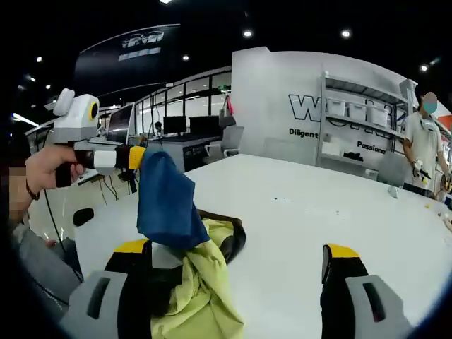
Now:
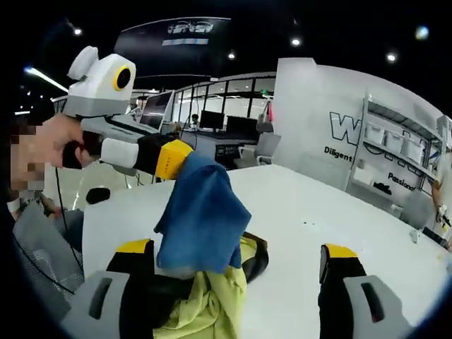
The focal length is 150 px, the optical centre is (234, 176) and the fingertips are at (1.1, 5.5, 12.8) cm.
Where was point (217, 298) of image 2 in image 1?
[202, 276]
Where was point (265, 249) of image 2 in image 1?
[240, 227]
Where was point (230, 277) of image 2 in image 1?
[207, 254]
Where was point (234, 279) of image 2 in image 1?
[211, 254]
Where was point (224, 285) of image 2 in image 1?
[204, 263]
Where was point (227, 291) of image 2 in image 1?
[207, 267]
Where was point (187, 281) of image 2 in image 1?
[177, 268]
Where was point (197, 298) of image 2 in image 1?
[188, 280]
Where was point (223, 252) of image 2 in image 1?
[184, 225]
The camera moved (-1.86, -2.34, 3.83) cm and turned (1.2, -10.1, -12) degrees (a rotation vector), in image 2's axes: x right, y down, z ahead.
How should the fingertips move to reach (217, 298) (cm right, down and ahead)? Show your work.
Same point in image 1: (202, 276)
Lens distortion: too large to triangulate
Estimated depth ≈ 16.1 cm
Right of the camera ≈ -2.4 cm
Down from the camera ≈ 17.5 cm
From the fingertips = (right, down, depth) − fingertips = (-2.4, 17.5, 16.1) − (1.1, 5.5, 12.8) = (-3.5, 12.0, 3.3) cm
Between the fingers? no
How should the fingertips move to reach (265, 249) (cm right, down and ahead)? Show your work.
Same point in image 1: (240, 227)
Lens distortion: too large to triangulate
Estimated depth ≈ 28.0 cm
Right of the camera ≈ 6.3 cm
Down from the camera ≈ 15.2 cm
From the fingertips = (right, down, depth) − fingertips = (6.3, 15.2, 28.0) − (1.1, 5.5, 12.8) = (5.2, 9.7, 15.2) cm
Between the fingers? no
